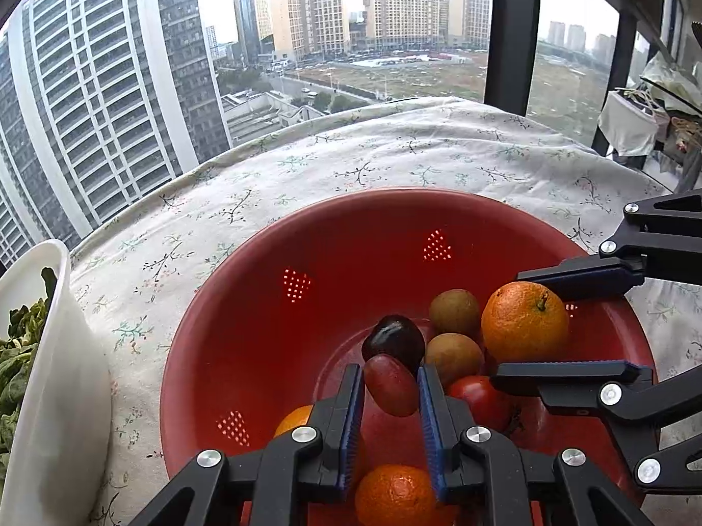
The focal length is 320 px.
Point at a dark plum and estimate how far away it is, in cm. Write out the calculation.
Location: (393, 339)
Edges: (369, 334), (424, 351)
Apparent size = √((424 − 369)² + (351 − 334)²) = 58 px
Real size ≈ 3.1 cm
Distance from the camera = focal length × real size / apparent size = 320 × 3.1 / 58 = 17.1 cm
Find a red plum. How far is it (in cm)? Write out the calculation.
Location: (391, 391)
Edges: (375, 403), (407, 371)
Apparent size = √((407 − 375)² + (403 − 371)²) = 45 px
Real size ≈ 1.9 cm
Distance from the camera = focal length × real size / apparent size = 320 × 1.9 / 45 = 13.5 cm
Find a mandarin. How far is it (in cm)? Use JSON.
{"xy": [404, 502], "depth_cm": 10.0}
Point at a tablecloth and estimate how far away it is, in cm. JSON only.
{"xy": [449, 141], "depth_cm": 38.2}
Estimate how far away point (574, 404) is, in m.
0.096
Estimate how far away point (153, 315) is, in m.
0.210
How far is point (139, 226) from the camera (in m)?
0.294
